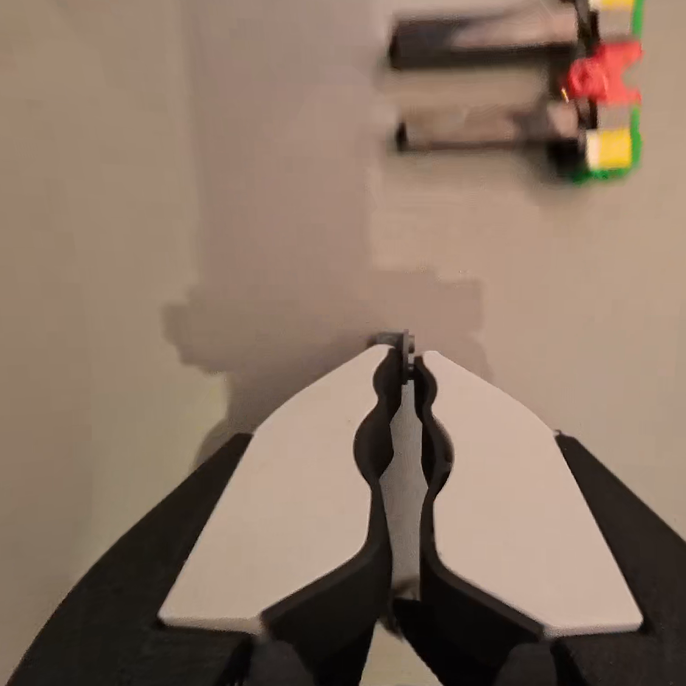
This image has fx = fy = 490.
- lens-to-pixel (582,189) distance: 0.16m
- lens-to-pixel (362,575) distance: 0.07m
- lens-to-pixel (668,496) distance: 0.18m
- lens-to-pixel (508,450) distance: 0.09m
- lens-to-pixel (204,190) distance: 0.15m
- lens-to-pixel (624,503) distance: 0.07m
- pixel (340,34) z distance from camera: 0.14m
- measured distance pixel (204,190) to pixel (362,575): 0.12m
